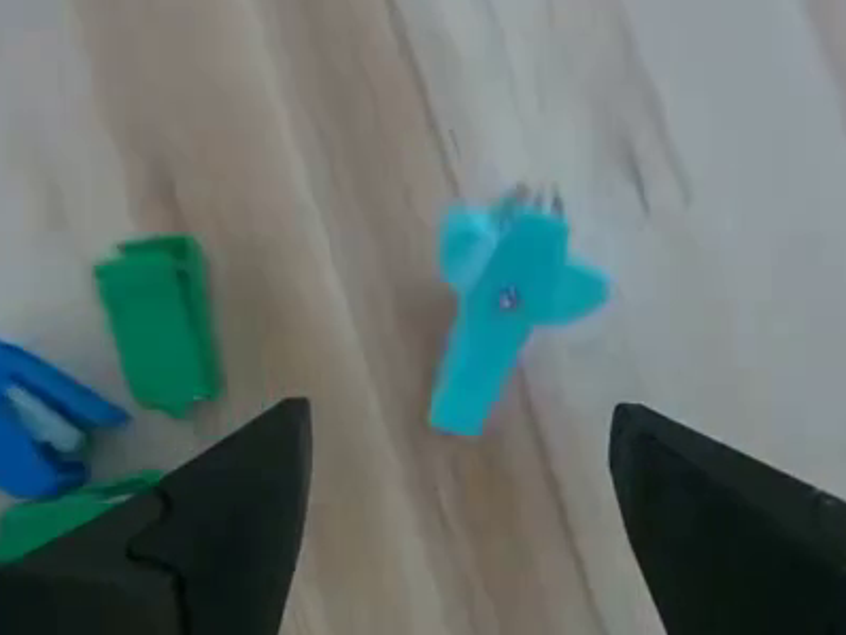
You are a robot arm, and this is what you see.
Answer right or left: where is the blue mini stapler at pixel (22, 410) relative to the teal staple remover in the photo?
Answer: left
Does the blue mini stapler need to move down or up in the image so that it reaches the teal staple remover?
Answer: up
